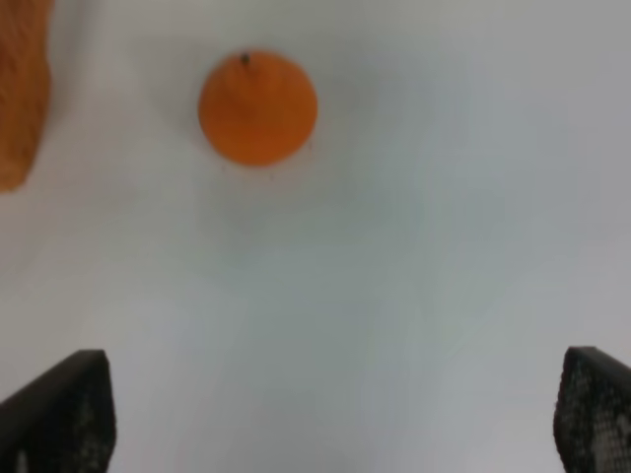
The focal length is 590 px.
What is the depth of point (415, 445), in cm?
37.2
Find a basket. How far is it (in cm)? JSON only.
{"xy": [20, 90], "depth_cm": 39.4}
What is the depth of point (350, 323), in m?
0.401
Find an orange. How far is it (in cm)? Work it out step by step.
Pixel: (258, 106)
Opposite edges: (205, 82), (309, 134)
Apparent span = √((309 − 205)² + (134 − 82)²) = 116 px
Real span ≈ 7.9 cm
Depth = focal length × real span / apparent span = 590 × 7.9 / 116 = 40.2 cm
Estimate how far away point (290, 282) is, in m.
0.413
